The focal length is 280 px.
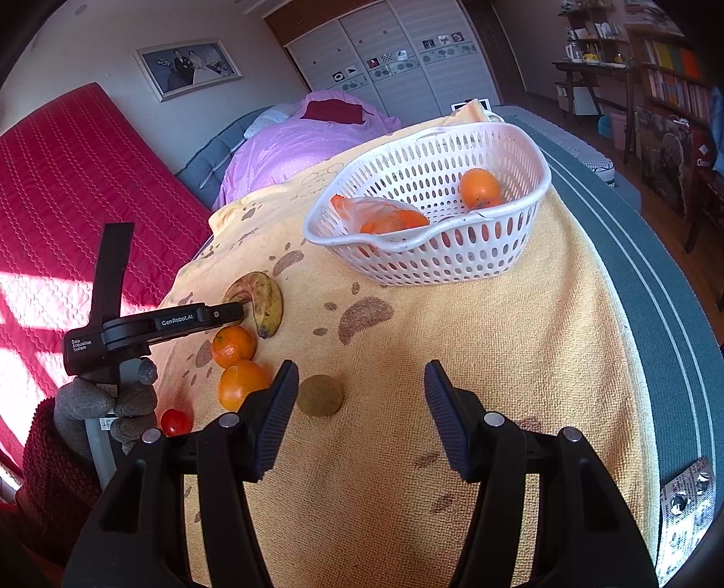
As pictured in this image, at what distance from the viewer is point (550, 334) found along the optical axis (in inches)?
5.07

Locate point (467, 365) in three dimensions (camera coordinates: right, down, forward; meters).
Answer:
(0.061, 0.038, 0.145)

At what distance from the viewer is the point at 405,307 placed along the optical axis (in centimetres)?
19.5

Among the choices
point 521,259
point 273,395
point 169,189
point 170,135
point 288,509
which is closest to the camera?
point 273,395

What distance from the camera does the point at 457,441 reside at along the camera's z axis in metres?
0.07

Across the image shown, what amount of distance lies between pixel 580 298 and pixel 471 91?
3.83 metres

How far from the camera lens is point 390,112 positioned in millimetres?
3113

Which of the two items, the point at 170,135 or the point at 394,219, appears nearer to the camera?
the point at 394,219

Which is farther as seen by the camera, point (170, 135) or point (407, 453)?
point (170, 135)

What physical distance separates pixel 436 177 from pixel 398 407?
0.707ft

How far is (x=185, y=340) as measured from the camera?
1.049 ft

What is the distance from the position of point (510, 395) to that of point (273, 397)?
0.11m

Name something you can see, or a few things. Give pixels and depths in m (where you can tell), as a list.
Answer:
- red mattress (68, 181)
- blister pack (688, 498)
- small tomato (175, 422): 0.183 m
- bagged orange fruit (385, 215): 0.176 m
- banana (263, 299): 0.245 m
- white basket (453, 258): 0.151 m

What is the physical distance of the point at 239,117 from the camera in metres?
1.80

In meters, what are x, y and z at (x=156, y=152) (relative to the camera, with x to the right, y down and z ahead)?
(-1.267, -0.909, 1.231)

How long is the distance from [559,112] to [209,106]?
3834mm

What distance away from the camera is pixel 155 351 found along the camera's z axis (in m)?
0.34

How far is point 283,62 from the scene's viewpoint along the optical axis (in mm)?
2584
